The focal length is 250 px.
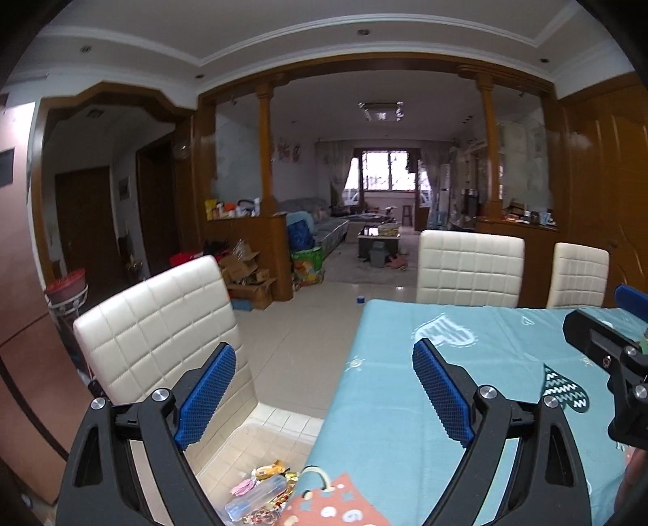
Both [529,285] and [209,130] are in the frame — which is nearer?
[529,285]

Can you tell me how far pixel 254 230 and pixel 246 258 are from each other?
0.969ft

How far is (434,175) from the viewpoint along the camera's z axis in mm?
4808

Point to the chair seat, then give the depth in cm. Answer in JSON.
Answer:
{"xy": [259, 441], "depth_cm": 48.9}

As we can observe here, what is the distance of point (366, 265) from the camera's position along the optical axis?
11.159ft

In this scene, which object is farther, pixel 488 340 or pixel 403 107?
pixel 403 107

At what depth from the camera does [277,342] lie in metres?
1.801

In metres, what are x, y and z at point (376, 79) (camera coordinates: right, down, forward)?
(0.654, -2.432, 2.329)

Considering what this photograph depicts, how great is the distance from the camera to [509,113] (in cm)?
178.9

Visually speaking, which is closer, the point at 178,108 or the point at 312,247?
the point at 178,108

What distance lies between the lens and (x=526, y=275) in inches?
64.92

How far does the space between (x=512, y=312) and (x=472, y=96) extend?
3.322 m

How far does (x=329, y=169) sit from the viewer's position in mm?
5138

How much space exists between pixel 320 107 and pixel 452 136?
9.512ft

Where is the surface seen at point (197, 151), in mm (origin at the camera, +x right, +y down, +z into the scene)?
(-1309, -1274, 2104)

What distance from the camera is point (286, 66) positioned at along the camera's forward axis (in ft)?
5.473

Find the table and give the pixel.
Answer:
[466, 364]

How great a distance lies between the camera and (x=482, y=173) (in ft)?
11.184

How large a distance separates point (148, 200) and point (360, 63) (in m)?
3.077
